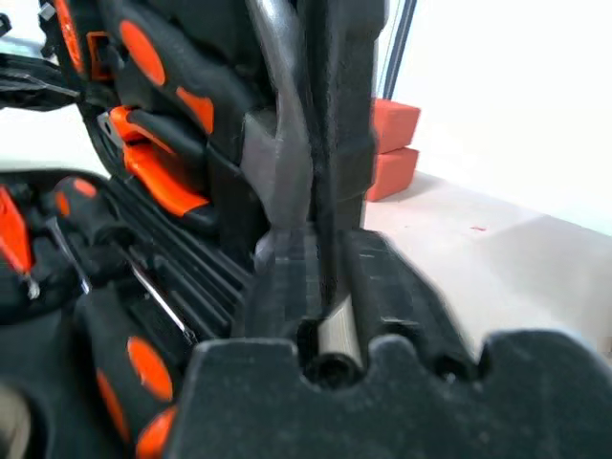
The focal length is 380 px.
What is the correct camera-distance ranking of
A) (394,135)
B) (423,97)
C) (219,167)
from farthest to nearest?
(423,97) → (394,135) → (219,167)

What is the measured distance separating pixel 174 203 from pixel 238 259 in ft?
0.147

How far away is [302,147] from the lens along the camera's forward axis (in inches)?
4.08

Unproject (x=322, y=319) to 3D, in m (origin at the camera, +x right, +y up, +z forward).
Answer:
(0.004, -0.017, 0.069)

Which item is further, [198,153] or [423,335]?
[198,153]

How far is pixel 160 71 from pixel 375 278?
111 millimetres

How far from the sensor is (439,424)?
4.4cm

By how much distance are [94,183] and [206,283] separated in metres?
0.143

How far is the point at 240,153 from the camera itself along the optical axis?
0.123m

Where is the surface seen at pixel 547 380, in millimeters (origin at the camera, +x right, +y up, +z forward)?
(31, -19, 47)

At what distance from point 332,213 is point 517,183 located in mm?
593

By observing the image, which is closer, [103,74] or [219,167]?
[219,167]

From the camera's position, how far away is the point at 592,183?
53.6 centimetres

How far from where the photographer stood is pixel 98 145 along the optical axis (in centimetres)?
22.7

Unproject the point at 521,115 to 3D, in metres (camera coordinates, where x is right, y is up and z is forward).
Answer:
(0.340, 0.175, 0.583)

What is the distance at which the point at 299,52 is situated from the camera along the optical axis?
9.4 cm

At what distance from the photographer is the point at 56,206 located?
0.776 ft

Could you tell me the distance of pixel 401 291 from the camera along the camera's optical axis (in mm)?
75

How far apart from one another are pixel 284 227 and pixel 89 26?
147 millimetres

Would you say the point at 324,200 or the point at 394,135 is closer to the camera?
the point at 324,200

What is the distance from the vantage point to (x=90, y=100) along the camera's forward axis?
20.7cm

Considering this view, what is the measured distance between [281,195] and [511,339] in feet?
0.243

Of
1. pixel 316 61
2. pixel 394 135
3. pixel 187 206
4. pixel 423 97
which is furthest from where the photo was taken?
pixel 423 97
